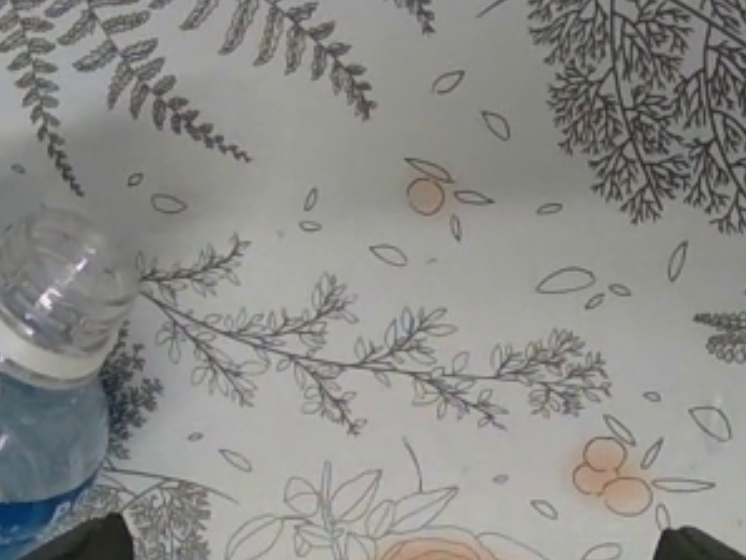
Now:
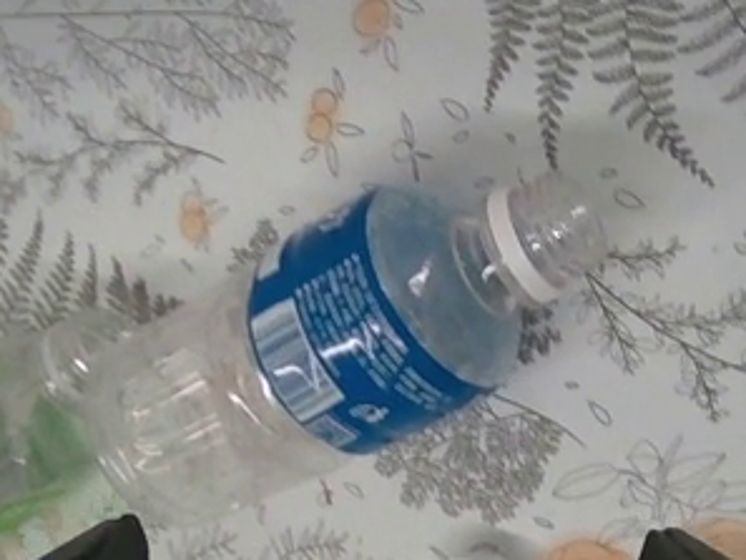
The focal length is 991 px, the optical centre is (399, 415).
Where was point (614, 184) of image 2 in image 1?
[147, 191]
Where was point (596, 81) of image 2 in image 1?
[80, 72]
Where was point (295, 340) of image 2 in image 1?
out of view
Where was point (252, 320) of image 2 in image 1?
out of view
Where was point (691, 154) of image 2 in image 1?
[213, 129]
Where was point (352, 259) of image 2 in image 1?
out of view
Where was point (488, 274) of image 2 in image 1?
out of view
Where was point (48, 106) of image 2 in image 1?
out of view
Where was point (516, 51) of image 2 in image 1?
out of view
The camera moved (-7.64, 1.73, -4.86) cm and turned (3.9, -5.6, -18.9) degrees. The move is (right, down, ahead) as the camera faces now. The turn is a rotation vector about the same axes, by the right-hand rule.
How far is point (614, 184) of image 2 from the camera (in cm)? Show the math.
In image 1: (147, 191)
Lens distortion: small
With the camera's turn undone = (147, 191) rotated by (-3.9, 5.6, 18.9) degrees = (321, 211)
Parallax in x = 321 - 614 = -293 px
Pixels from centre = 321 - 399 = -78 px
Depth = (focal length * move right - pixels from centre * move ahead) / parallax = (991 * (-7.64) - (-78) * (-4.86)) / (-293) = (-7571.24 - 379.08) / (-293) = -7950.32 / (-293) = 27.1 cm
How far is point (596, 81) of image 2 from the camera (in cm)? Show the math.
In image 1: (80, 72)
Lens distortion: small
With the camera's turn undone = (80, 72) rotated by (-3.9, 5.6, 18.9) degrees = (299, 86)
Parallax in x = 299 - 596 = -297 px
Pixels from centre = 299 - 399 = -100 px
Depth = (focal length * move right - pixels from centre * move ahead) / parallax = (991 * (-7.64) - (-100) * (-4.86)) / (-297) = (-7571.24 - 486) / (-297) = -8057.24 / (-297) = 27.1 cm
